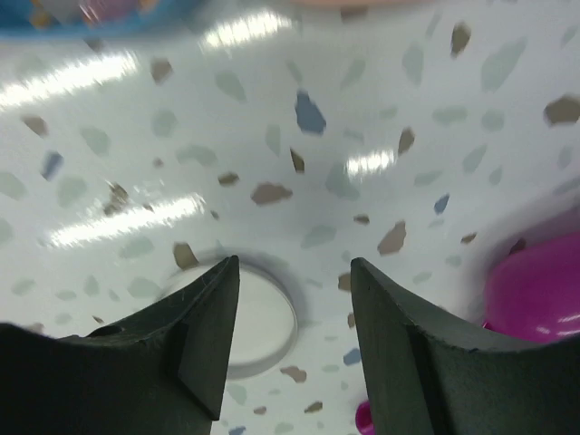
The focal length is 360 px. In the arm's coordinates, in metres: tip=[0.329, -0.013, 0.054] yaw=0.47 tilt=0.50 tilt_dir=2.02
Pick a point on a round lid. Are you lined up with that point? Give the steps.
Round lid: pixel (263, 319)
Where the gripper would land: (293, 224)
Gap right in the picture ≈ -0.019 m
Gap up in the picture ≈ -0.063 m
Picture right, in the arm's axes = (cos(yaw), sin(yaw)) = (cos(0.47), sin(0.47)) = (0.892, 0.453)
Picture up, in the arm's axes = (-sin(yaw), cos(yaw)) = (-0.453, 0.892)
Move = gap right × picture right + gap up × picture up = -0.019 × (0.892, 0.453) + (-0.063) × (-0.453, 0.892) = (0.012, -0.065) m
Goal = tip + move = (0.329, -0.013) + (0.012, -0.065) = (0.341, -0.078) m
Distance to move = √(0.012² + (-0.065)²) = 0.066 m
Lined up (within 0.02 m)? 0.066 ≥ 0.02, so no
